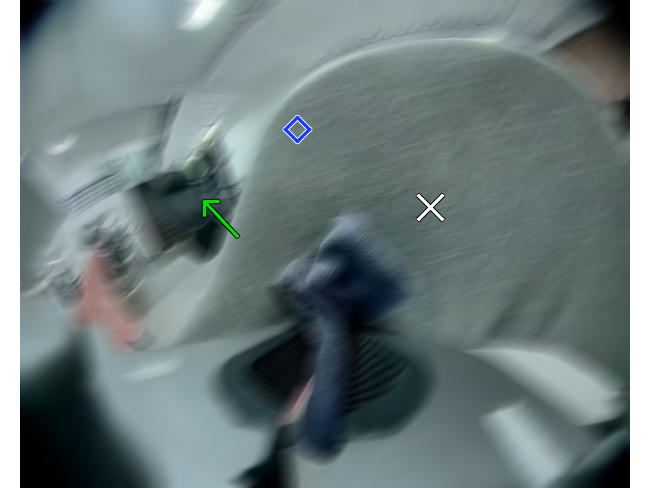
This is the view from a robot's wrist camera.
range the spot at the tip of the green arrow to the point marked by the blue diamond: 1.665 m.
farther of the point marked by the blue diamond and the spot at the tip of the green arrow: The spot at the tip of the green arrow.
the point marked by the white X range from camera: 0.087 m.
